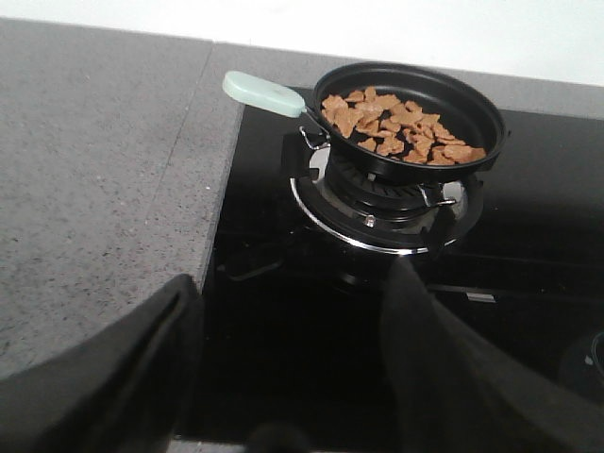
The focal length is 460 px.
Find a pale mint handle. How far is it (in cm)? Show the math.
Position in the image: (260, 93)
Edge pixels: (223, 81), (305, 108)
Size in pixels = √((305 - 223)² + (108 - 81)²) = 86 px
Physical size ≈ 6.4 cm
Distance from the camera = focal length · physical size / size in pixels = 460 · 6.4 / 86 = 34.2 cm
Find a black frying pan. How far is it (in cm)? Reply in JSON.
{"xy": [468, 113], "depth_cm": 42.5}
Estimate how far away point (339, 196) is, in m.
0.412
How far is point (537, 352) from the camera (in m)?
0.338
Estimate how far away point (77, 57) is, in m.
0.569
